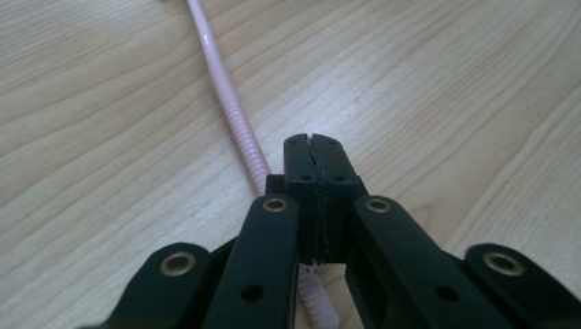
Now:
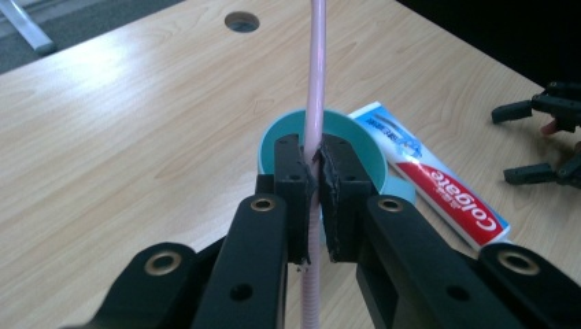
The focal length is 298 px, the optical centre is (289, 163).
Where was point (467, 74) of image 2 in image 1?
out of view
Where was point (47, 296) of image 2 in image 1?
out of view
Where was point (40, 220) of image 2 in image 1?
out of view
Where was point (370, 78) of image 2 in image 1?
out of view
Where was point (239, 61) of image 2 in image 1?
out of view
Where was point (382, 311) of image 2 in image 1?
on the gripper
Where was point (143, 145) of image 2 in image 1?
out of view
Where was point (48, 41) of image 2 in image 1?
out of view
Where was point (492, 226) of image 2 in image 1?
out of view
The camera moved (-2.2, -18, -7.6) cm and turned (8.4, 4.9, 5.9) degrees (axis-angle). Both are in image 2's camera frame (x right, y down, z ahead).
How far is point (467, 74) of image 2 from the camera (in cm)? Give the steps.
Same point in image 1: out of view, so can't triangulate
Estimated depth ≈ 42.5 cm
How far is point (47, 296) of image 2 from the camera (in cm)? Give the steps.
Same point in image 1: out of view, so can't triangulate
Estimated depth ≈ 22.0 cm
